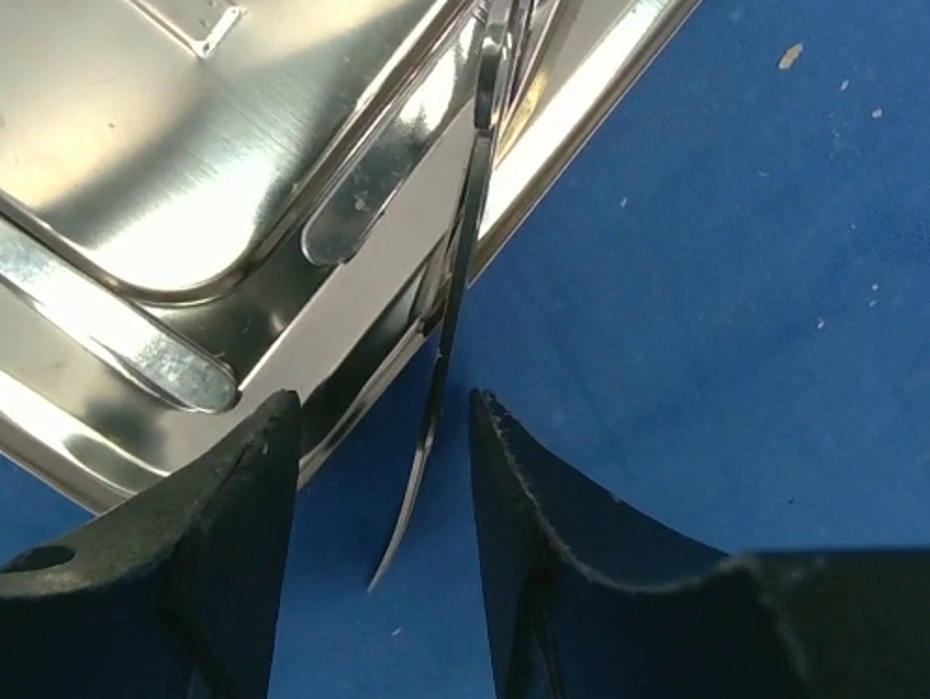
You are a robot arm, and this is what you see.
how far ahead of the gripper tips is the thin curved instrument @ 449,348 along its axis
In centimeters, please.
1.4 cm
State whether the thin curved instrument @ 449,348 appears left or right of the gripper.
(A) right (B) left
(A) right
